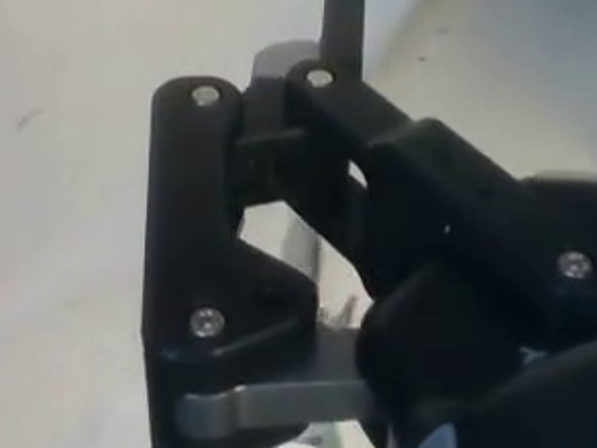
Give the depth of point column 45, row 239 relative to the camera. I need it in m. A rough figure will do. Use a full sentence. The camera sees point column 45, row 239 at a depth of 0.68 m.
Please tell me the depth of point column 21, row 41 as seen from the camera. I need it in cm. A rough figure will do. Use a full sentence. The range from the camera to point column 21, row 41 is 60 cm.
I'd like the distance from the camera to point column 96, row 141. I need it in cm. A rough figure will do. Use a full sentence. Seen from the camera, point column 96, row 141 lies at a depth of 65 cm.
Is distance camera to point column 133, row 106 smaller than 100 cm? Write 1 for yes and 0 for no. 1
